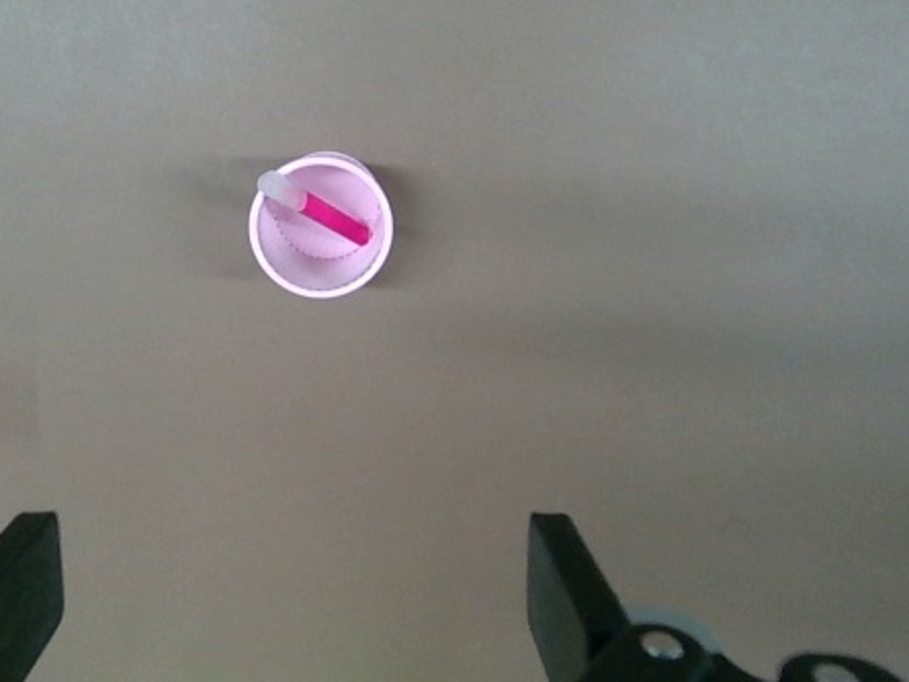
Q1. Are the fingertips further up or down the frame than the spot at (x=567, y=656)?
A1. Up.

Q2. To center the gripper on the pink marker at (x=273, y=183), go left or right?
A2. Left.

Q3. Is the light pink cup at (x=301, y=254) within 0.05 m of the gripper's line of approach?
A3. Yes.

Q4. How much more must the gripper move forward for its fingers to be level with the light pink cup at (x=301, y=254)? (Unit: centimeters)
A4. About 43.2 cm.

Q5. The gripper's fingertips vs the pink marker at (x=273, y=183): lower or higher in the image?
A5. Lower.

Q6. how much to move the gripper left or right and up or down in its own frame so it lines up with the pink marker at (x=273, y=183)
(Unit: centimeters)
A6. 3.5 cm left; 8.3 cm up.

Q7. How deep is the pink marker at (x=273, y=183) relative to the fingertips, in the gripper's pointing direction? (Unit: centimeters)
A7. About 33.3 cm.

